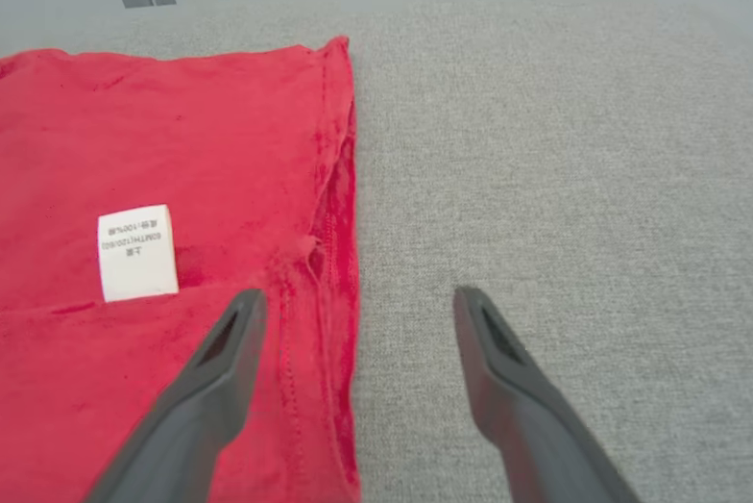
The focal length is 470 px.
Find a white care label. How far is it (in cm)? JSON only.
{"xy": [133, 230], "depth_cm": 17.1}
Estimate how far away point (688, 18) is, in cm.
32.6
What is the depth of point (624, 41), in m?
0.295
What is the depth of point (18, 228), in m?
0.209
